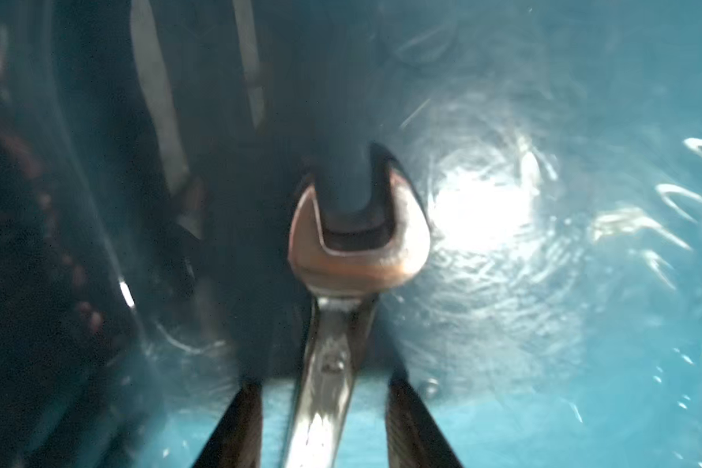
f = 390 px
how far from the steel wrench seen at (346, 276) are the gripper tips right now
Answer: Approximately 38 millimetres.
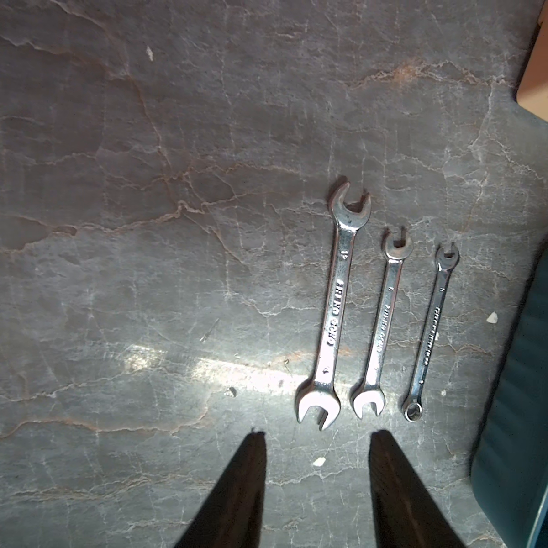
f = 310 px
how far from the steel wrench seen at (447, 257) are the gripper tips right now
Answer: Approximately 157 millimetres.
